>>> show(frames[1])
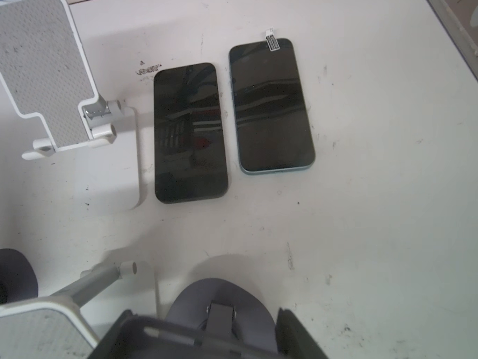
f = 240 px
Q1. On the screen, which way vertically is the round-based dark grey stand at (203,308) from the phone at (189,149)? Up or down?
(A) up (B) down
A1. B

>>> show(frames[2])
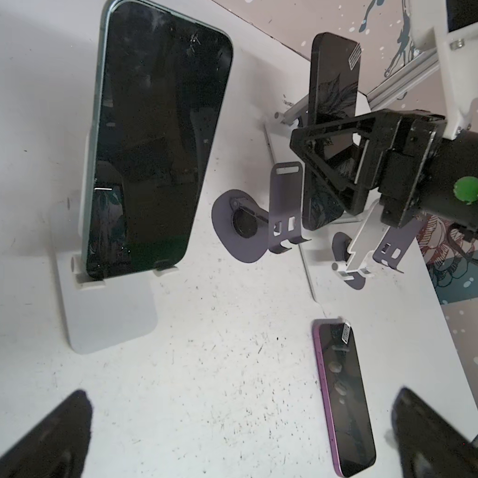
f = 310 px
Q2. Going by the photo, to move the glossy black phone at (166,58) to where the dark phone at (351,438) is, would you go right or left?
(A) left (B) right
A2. B

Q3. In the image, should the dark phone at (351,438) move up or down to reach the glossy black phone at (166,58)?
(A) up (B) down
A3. A

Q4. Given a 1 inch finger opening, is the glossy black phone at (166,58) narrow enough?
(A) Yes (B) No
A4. B

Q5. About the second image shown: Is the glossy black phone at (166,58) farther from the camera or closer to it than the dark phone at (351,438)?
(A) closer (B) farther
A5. A

